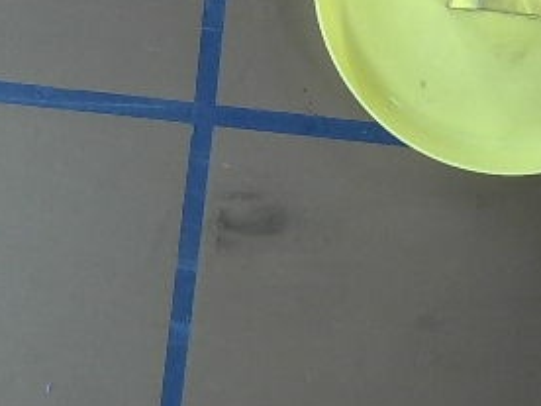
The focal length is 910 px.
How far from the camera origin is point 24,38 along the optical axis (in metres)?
0.41

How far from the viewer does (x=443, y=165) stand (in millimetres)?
427

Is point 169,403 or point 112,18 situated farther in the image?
point 169,403

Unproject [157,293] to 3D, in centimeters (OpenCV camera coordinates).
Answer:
(-5.4, 4.3, 43.7)

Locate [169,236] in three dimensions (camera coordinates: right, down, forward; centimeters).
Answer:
(-4.8, 1.5, 43.1)

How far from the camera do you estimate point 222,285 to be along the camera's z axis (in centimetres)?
43.7

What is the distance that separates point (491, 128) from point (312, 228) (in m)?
0.10

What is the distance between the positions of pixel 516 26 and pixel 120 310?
0.751ft

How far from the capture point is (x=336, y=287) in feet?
1.44

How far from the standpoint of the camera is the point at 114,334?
1.445ft

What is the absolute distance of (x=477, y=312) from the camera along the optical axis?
44.3 centimetres

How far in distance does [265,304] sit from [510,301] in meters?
0.12

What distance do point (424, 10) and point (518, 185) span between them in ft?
0.31

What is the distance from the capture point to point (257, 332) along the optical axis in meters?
0.44

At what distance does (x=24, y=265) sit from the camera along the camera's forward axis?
43.2cm

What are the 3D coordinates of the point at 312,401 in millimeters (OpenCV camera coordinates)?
(21, 96, 450)

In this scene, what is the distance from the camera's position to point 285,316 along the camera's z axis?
441mm

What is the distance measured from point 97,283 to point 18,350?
1.97 inches

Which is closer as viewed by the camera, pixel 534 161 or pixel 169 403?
pixel 534 161

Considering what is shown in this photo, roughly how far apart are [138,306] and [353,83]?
0.15 meters
